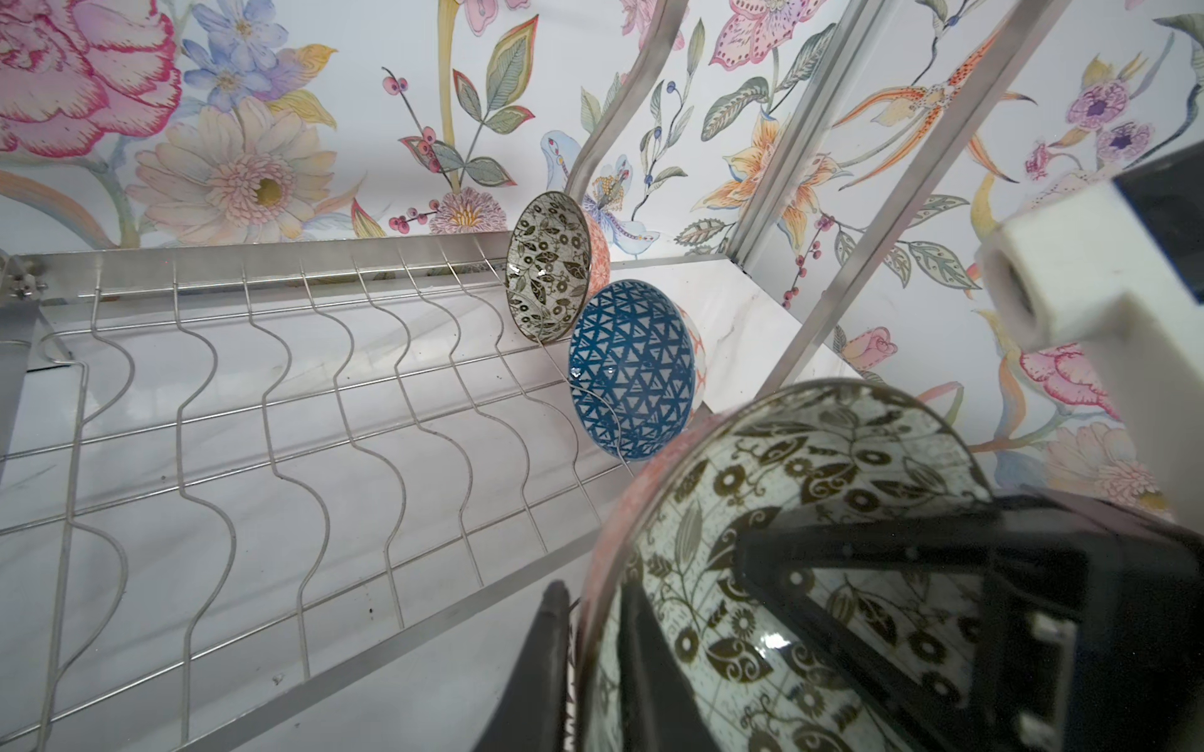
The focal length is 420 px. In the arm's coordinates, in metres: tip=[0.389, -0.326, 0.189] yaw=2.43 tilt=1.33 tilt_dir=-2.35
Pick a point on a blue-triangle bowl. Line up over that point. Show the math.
Blue-triangle bowl: at (632, 364)
Going straight down, the gripper lands at: (592, 609)
Gap right in the picture: about 0.055 m
Gap up in the picture: about 0.191 m
Picture right, in the arm's axes = (cos(yaw), sin(yaw)) = (cos(2.43), sin(2.43)) = (-0.757, 0.653)
Picture up, in the arm's axes = (-sin(yaw), cos(yaw)) = (-0.653, -0.757)
Move = gap right * picture right + gap up * picture up = 0.055 * (-0.757, 0.653) + 0.191 * (-0.653, -0.757) = (-0.166, -0.109) m
Target = tip + move = (0.389, -0.326) + (-0.166, -0.109) = (0.223, -0.435) m
Distance to move = sqrt((-0.166)^2 + (-0.109)^2) = 0.199 m
Already lined up (within 0.02 m)? 0.199 >= 0.02, so no
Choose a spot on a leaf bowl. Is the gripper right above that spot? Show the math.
Leaf bowl: at (547, 267)
Going straight down, the gripper lands at: (592, 609)
Gap right in the picture: about -0.012 m
Gap up in the picture: about 0.330 m
Picture right, in the arm's axes = (cos(yaw), sin(yaw)) = (cos(2.43), sin(2.43)) = (-0.757, 0.653)
Picture up, in the arm's axes = (-sin(yaw), cos(yaw)) = (-0.653, -0.757)
Move = gap right * picture right + gap up * picture up = -0.012 * (-0.757, 0.653) + 0.330 * (-0.653, -0.757) = (-0.206, -0.258) m
Target = tip + move = (0.389, -0.326) + (-0.206, -0.258) = (0.183, -0.584) m
Distance to move = sqrt((-0.206)^2 + (-0.258)^2) = 0.330 m
Lined up (within 0.02 m)? 0.330 >= 0.02, so no
